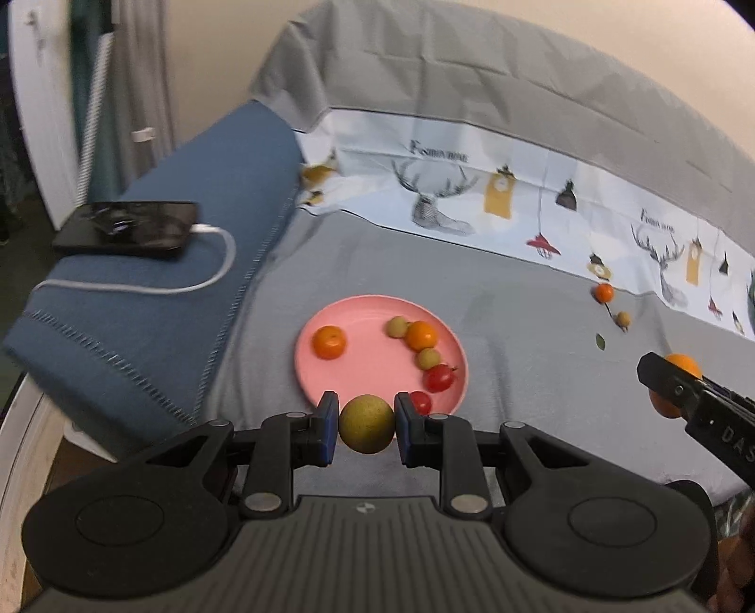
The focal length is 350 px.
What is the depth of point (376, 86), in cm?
59.0
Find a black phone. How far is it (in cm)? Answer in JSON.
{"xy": [150, 228], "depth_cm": 28.4}
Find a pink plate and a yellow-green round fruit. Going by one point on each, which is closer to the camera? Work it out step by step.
Pink plate: at (376, 365), depth ≈ 41.8 cm
Yellow-green round fruit: at (365, 420), depth ≈ 12.2 cm
Comparison: 12.2 < 41.8
Answer: yellow-green round fruit
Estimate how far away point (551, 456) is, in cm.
8.0
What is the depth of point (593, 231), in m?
0.680
